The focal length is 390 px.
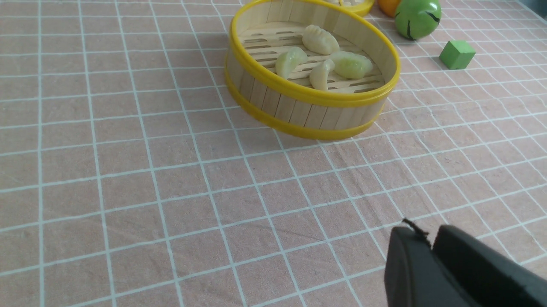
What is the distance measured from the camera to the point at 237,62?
45.5cm

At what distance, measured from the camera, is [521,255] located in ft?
1.431

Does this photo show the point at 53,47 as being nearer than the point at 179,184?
No

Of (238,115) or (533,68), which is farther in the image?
(533,68)

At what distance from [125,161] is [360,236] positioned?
0.254 m

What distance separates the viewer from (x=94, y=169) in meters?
0.378

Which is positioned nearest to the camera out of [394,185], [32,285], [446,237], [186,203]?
[446,237]

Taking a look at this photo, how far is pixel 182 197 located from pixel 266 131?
142 millimetres

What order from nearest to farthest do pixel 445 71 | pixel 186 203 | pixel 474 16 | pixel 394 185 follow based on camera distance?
1. pixel 186 203
2. pixel 394 185
3. pixel 445 71
4. pixel 474 16

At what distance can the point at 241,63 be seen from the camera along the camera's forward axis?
44.8cm

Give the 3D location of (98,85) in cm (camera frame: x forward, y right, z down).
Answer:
(45.4, -20.8, -8.5)

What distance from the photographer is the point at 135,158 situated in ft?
1.309

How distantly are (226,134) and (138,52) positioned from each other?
0.179 m

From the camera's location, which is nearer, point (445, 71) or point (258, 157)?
point (258, 157)

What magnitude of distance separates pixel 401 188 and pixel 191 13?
1.391 ft

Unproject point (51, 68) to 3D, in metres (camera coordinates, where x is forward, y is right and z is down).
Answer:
(0.453, -0.262, -0.105)

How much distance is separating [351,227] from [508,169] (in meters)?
0.288

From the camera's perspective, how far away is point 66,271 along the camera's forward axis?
0.310 m

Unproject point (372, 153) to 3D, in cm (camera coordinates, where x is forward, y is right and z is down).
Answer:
(50.0, 12.4, -0.7)

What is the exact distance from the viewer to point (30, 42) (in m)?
0.474

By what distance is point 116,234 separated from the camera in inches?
13.41

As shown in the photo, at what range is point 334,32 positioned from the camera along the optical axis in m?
0.581

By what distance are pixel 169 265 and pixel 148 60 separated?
0.292m
